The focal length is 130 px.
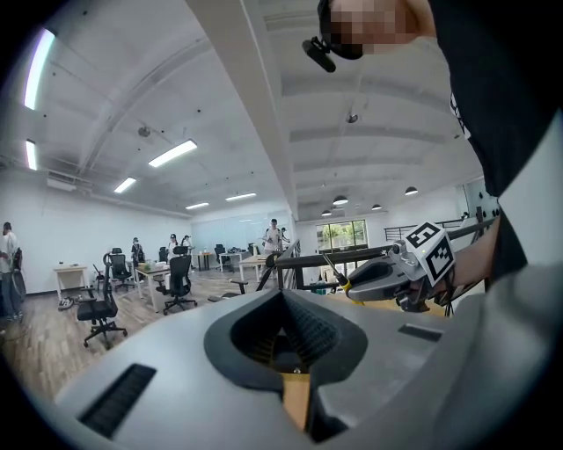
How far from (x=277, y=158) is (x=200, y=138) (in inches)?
97.49

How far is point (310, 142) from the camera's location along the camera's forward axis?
332.0 centimetres

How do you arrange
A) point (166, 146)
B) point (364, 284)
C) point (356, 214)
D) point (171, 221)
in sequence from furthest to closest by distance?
1. point (356, 214)
2. point (171, 221)
3. point (166, 146)
4. point (364, 284)

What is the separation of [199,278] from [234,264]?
5.595 ft

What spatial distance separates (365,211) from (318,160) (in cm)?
377.7

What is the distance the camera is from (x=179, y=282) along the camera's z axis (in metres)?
1.850

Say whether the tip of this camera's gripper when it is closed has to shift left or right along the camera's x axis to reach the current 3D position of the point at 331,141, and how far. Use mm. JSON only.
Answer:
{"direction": "right", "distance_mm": 1420}

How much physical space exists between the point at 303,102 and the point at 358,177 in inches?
172.94

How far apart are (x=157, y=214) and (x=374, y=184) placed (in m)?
9.728

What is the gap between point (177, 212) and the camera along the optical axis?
5057 millimetres

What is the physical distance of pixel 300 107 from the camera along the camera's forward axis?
7.235 feet

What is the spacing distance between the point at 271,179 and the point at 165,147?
12.688 feet

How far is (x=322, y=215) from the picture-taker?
621.3 centimetres

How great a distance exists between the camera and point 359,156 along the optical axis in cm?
398.3

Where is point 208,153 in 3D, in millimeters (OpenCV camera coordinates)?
(-2040, -2003, 3215)

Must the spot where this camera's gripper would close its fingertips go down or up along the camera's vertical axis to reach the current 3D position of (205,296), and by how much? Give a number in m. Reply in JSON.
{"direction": "down", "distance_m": 1.638}

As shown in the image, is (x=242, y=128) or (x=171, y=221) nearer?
(x=242, y=128)

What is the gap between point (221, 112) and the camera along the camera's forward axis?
79.89 inches

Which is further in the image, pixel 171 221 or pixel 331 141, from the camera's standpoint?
pixel 171 221

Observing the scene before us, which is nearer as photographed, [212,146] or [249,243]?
[212,146]

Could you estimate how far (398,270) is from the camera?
0.175m

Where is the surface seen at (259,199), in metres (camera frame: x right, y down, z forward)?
(-0.954, -1.083, 5.805)

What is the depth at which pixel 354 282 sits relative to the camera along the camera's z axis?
214mm

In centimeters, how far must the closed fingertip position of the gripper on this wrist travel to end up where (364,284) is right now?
16.4

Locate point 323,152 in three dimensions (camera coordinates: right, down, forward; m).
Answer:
(1.352, -2.276, 3.798)

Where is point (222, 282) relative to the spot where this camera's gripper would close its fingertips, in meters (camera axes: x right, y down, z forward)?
(-1.810, 1.756, 3.611)

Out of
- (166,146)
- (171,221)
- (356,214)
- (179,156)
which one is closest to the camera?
(166,146)
